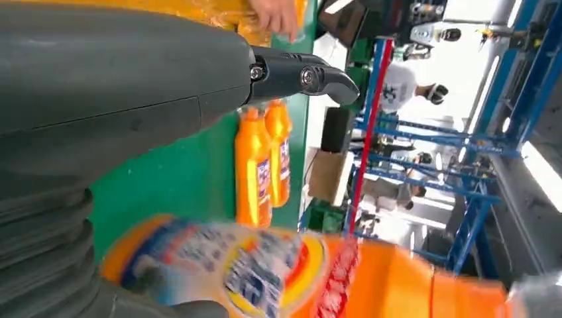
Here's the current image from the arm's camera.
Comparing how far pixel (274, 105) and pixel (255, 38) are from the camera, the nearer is pixel (255, 38).
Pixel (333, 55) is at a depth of 116.4 cm.
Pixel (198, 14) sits 40.4 cm from the camera.
